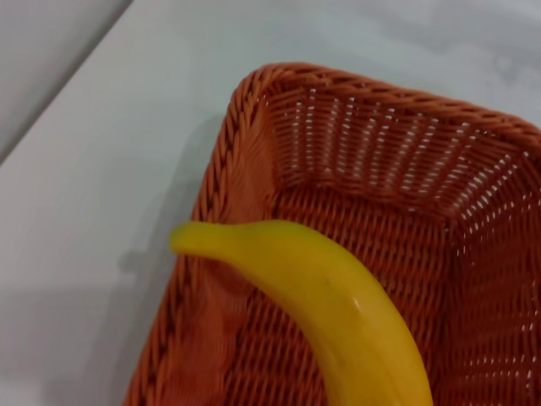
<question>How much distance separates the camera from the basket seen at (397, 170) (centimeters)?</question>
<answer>~38.4 centimeters.</answer>
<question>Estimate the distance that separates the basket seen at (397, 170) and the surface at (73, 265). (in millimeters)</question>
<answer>~253 millimeters.</answer>
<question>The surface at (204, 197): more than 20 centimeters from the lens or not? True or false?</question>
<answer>True.</answer>
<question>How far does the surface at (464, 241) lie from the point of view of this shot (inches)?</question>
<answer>~15.4 inches.</answer>
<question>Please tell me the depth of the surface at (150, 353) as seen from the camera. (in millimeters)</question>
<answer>~240 millimeters.</answer>
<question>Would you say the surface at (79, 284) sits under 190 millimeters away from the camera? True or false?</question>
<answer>False.</answer>
